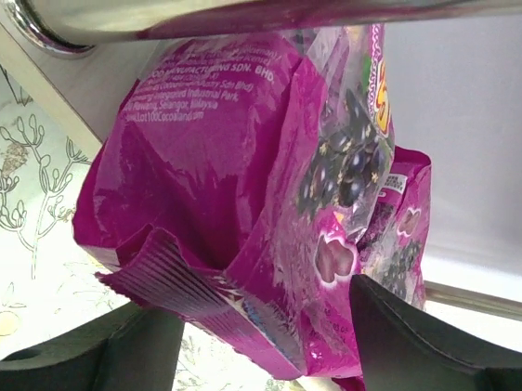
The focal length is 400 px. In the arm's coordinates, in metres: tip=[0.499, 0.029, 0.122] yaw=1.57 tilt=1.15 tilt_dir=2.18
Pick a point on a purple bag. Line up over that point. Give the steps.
Purple bag: pixel (228, 199)
Spot straight below the gripper: (270, 277)
Offset right in the picture ≈ -0.052 m
Offset up in the picture ≈ 0.044 m
Picture right, in the arm's axes = (cos(yaw), sin(yaw)) = (cos(1.57), sin(1.57)) = (0.001, 1.000)
Picture up, in the arm's axes = (-sin(yaw), cos(yaw)) = (-1.000, 0.001)
Move = offset right × picture right + offset up × picture up = -0.052 × (0.001, 1.000) + 0.044 × (-1.000, 0.001) = (-0.044, -0.052) m
Goal = tip + move = (0.499, 0.029) + (-0.044, -0.052) = (0.455, -0.023) m
Length of the move = √((-0.044)² + (-0.052)²) = 0.068 m
Lined up before moving (within 0.02 m)? 0.068 ≥ 0.02, so no
